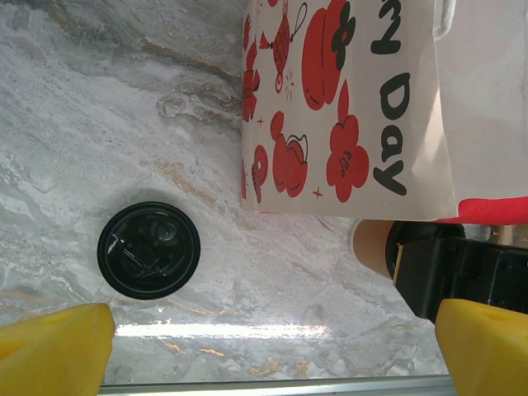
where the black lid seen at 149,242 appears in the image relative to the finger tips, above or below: above
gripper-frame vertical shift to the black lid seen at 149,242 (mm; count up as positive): -102
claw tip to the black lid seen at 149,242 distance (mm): 248
